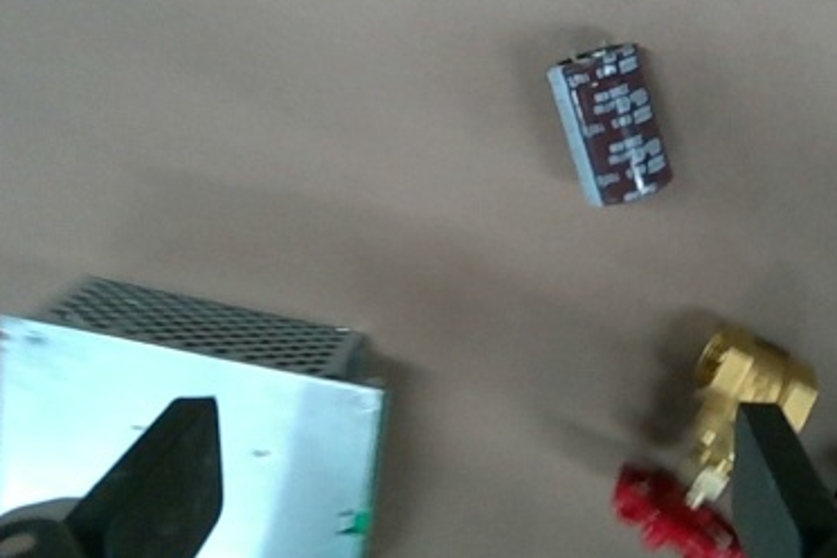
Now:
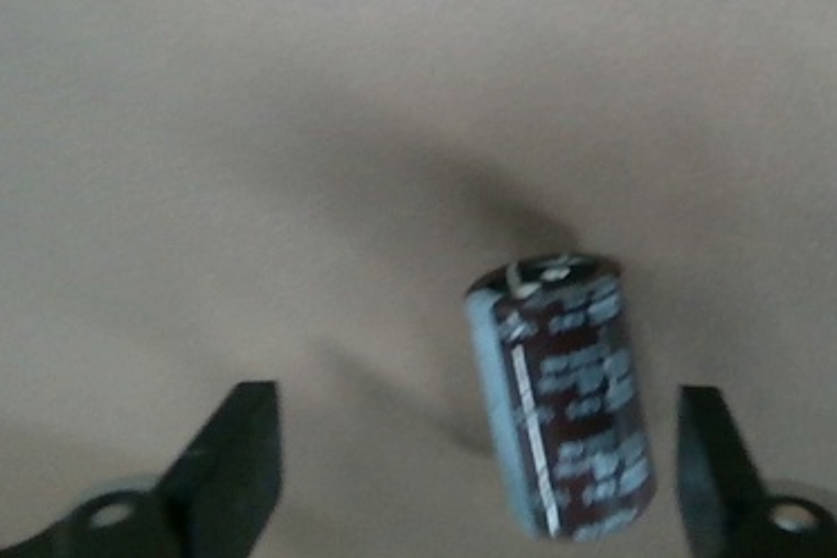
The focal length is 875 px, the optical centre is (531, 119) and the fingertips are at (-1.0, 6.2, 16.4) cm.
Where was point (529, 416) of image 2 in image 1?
[590, 130]
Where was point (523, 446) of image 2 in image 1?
[588, 150]
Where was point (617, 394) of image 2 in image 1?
[641, 114]
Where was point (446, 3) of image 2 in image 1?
out of view
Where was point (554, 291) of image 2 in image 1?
[598, 57]
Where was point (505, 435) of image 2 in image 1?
[578, 147]
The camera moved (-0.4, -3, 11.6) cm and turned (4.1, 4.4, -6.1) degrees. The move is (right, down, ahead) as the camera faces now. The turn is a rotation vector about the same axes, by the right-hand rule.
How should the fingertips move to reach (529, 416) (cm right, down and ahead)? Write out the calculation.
Match in image 1: (590, 130)
Lens distortion: small
With the camera's turn undone = (590, 130) rotated by (-4.1, -4.4, 6.1) degrees = (518, 195)
Shift in y = 195 - 416 = -221 px
Pixels from centre = 195 - 119 = 76 px
Depth = (focal length × move down - pixels from centre × move ahead) / shift = (875 × (-3) - 76 × 11.6) / (-221) = (-2625 - 881.6) / (-221) = -3506.6 / (-221) = 15.9 cm
Right of the camera = (x - centre x) × depth / focal length = (529 - 531) × 15.9 / 875 = 0.0 cm
Down from the camera = (y - centre y) × depth / focal length = (416 - 119) × 15.9 / 875 = 5.4 cm
From the fingertips = (right, down, depth) - fingertips = (0.0, 5.4, 15.9) - (-1.0, 6.2, 16.4) = (1.0, -0.8, -0.5) cm
Between the fingers? yes
